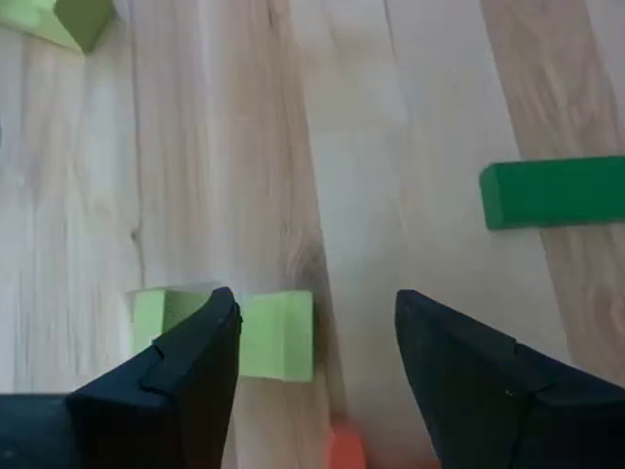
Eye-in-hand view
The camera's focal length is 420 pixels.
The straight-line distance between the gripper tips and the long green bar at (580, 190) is 5 in.
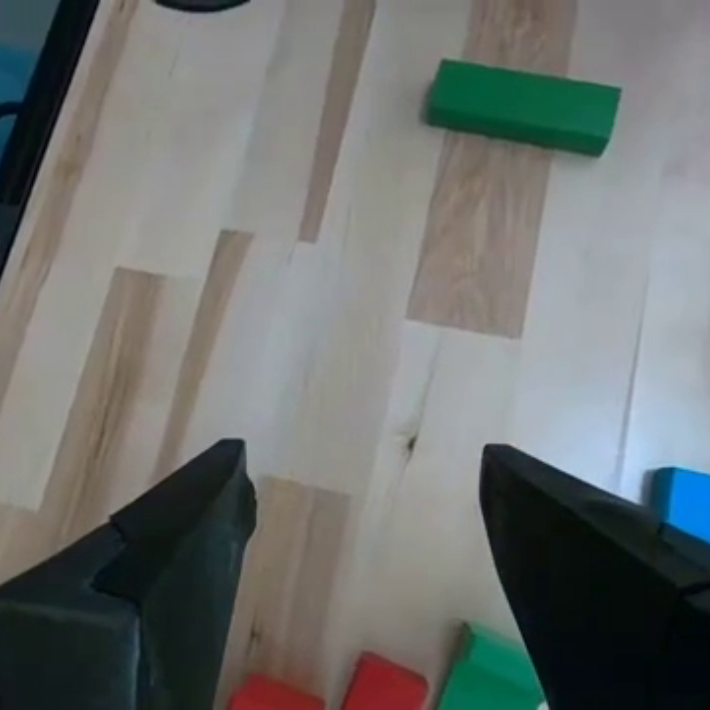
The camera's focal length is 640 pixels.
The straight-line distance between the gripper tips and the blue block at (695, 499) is 6 in.
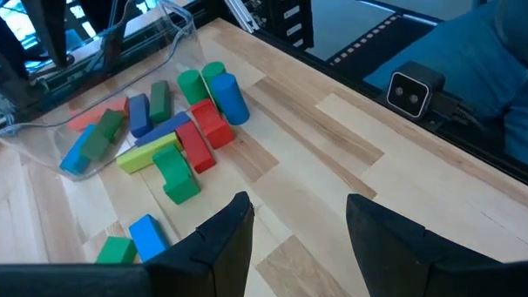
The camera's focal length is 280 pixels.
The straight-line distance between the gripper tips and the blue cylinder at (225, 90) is 10 in.
